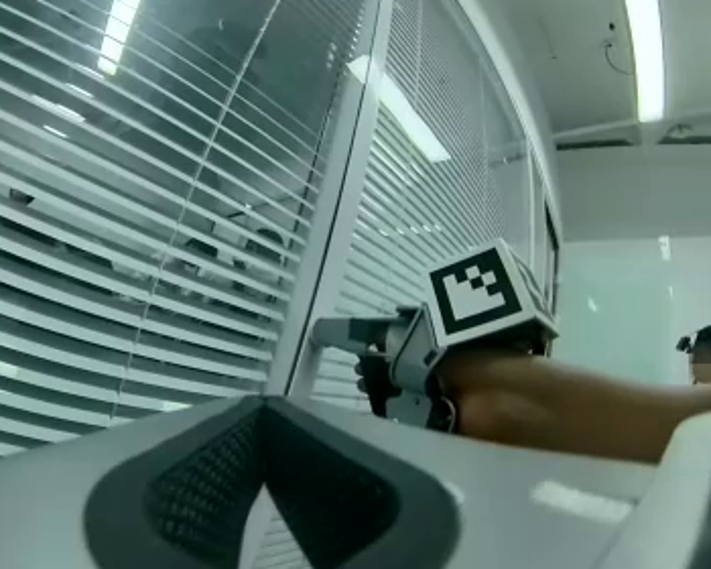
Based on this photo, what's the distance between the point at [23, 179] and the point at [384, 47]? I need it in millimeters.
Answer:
It's about 523 millimeters.
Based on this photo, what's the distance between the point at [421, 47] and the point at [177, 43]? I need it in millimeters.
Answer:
It's about 591 millimeters.
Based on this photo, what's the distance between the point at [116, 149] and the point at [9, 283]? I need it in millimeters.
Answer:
It's about 139 millimeters.
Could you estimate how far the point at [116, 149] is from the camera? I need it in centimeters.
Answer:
18.5 centimeters, roughly.
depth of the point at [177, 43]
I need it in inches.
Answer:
8.2 inches, roughly.
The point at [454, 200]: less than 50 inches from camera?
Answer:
Yep.
